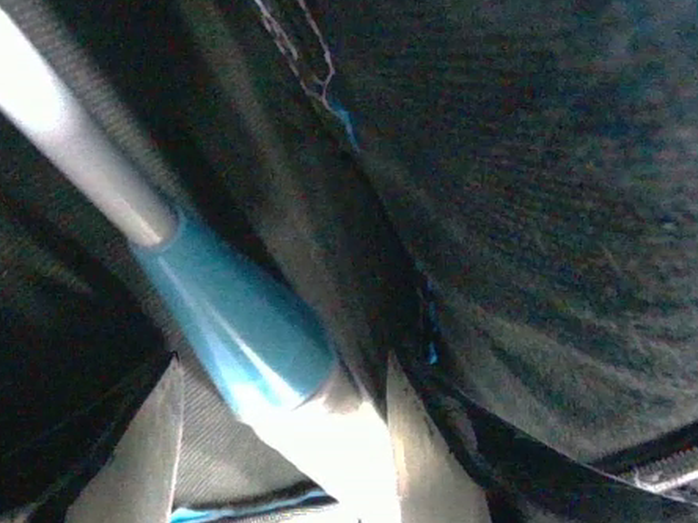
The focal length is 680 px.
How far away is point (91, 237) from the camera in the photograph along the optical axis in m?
0.13

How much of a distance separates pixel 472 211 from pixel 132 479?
0.214 feet

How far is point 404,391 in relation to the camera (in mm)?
120

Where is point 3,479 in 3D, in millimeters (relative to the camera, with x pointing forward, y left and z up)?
(75, 40, -25)

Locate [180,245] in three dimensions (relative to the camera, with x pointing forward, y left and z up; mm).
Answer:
(114, 29, 3)

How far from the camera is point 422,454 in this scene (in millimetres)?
105

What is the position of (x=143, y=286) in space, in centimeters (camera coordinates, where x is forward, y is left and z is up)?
(14.0, 4.3, -0.5)

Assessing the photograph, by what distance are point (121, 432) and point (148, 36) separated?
0.07 meters

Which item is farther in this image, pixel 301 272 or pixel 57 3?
pixel 301 272

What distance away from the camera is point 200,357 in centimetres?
12.5

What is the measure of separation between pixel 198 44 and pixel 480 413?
0.09 metres

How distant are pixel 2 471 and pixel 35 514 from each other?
0.069ft

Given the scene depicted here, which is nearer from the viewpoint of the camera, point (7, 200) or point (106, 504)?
point (106, 504)

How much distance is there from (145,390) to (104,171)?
36mm

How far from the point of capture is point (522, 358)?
5.12 inches

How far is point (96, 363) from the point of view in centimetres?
13.2

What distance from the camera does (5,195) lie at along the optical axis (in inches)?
4.31

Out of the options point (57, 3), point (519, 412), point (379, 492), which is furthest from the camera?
point (379, 492)

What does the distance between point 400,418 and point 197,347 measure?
39mm

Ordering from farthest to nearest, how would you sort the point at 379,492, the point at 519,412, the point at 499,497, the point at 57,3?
the point at 379,492, the point at 519,412, the point at 57,3, the point at 499,497

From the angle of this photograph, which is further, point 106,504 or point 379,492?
point 379,492

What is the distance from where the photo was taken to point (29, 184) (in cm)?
11.3

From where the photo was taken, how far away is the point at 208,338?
0.12m
